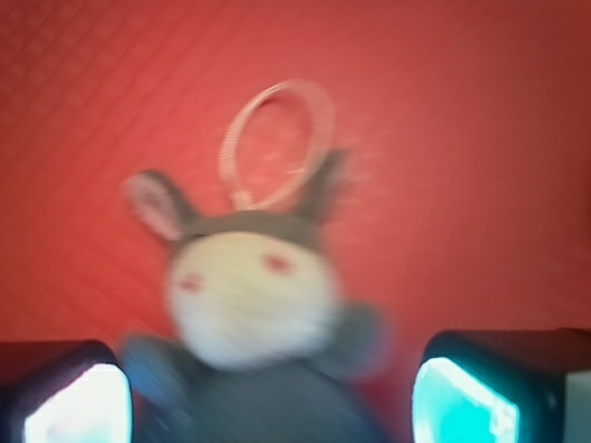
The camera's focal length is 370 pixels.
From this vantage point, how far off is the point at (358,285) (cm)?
10.8 cm
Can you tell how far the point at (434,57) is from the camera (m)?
0.125 m
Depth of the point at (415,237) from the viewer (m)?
0.113 m
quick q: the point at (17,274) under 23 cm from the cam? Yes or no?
Yes
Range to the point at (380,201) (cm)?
11.4 cm
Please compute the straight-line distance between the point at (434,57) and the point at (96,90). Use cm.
11.2 cm
